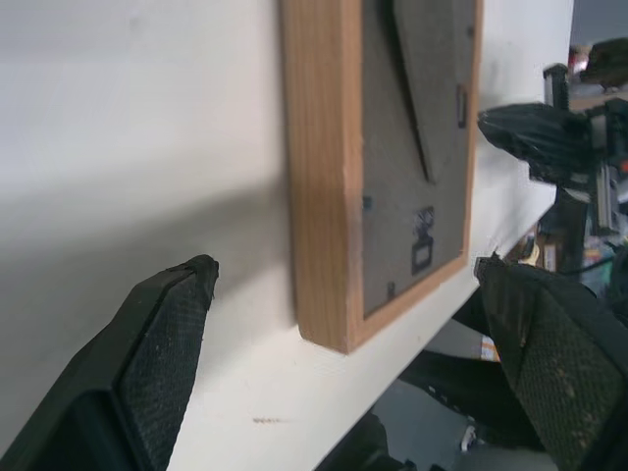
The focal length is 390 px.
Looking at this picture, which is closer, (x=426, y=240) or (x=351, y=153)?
(x=351, y=153)

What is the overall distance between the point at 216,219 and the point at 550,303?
0.264ft

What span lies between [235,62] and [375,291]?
8.3cm

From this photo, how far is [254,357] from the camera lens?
12.4cm

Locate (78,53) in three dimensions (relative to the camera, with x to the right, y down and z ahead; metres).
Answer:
(-0.047, -0.036, 0.075)

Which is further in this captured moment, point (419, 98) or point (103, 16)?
point (419, 98)

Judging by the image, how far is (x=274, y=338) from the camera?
130mm

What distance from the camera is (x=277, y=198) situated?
12.3cm

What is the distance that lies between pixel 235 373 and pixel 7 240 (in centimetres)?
7.0

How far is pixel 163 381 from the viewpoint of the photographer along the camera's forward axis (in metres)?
0.07

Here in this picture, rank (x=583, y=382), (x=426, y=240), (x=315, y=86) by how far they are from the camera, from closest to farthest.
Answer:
1. (x=583, y=382)
2. (x=315, y=86)
3. (x=426, y=240)

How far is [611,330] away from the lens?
62 millimetres

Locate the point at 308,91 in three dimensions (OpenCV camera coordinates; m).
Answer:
(-0.003, -0.041, 0.110)

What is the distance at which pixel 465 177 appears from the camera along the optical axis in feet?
0.64

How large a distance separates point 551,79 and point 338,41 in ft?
0.70

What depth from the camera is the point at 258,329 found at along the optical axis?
0.12m

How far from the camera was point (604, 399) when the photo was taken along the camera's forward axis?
0.191ft

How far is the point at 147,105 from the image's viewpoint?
0.286ft

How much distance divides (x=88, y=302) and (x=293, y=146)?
6.8 cm

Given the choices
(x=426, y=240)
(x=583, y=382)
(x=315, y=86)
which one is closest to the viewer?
(x=583, y=382)

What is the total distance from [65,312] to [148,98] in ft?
0.17

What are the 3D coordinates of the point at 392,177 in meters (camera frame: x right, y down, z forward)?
(0.025, -0.020, 0.131)

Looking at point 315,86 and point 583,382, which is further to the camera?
point 315,86
